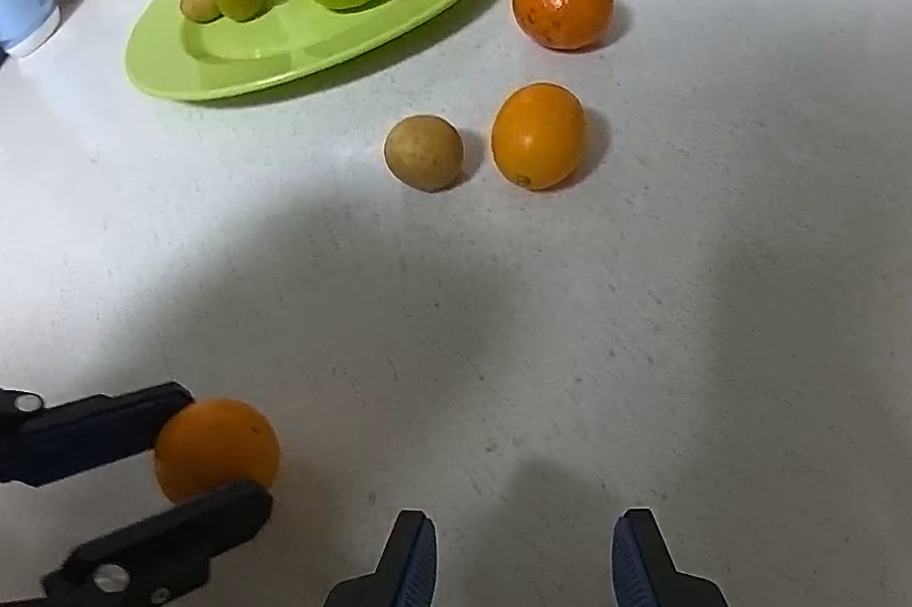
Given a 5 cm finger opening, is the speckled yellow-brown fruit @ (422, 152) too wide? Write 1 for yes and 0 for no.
0
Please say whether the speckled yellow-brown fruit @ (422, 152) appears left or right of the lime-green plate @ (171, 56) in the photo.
right
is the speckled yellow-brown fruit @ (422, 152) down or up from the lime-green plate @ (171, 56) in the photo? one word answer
down
